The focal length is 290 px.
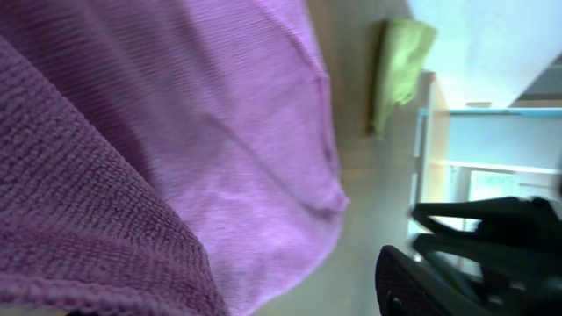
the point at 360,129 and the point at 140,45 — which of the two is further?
the point at 360,129

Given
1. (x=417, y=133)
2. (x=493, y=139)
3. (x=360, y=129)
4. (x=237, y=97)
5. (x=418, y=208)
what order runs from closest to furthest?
(x=237, y=97) → (x=418, y=208) → (x=360, y=129) → (x=417, y=133) → (x=493, y=139)

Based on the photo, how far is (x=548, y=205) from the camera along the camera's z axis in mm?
213

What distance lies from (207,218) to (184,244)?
0.075 m

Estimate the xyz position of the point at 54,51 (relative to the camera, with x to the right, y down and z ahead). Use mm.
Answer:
(-79, -37, 98)

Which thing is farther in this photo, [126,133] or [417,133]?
[417,133]

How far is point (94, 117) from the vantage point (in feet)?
0.361

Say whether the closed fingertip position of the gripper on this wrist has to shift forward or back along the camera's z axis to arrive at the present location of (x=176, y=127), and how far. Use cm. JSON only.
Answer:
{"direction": "forward", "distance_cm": 4.8}

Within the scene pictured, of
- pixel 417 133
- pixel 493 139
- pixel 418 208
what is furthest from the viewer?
pixel 493 139

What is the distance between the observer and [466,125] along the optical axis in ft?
7.448

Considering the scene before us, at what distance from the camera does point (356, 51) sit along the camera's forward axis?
357 millimetres

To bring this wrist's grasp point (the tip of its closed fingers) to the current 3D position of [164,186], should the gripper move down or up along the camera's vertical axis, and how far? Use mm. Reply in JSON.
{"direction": "up", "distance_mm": 20}

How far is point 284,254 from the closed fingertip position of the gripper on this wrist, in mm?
158

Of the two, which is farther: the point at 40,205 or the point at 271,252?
the point at 271,252

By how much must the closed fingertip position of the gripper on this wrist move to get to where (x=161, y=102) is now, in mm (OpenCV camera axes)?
(-57, -60, 39)

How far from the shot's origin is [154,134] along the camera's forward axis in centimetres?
13.3

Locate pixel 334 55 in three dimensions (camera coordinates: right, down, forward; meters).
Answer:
(0.054, -0.109, 0.302)

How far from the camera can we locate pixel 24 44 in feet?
0.299

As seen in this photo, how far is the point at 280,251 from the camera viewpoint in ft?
0.791

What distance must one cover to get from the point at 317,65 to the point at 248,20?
0.324 feet

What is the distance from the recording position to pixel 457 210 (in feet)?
0.707

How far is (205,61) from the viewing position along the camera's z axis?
154 mm

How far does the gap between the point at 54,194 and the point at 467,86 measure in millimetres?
1585

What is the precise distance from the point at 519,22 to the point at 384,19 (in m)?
0.542

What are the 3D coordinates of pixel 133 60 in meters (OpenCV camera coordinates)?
(-0.064, -0.042, 0.121)

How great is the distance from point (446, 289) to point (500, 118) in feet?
8.867

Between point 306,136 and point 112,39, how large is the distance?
17.7 cm
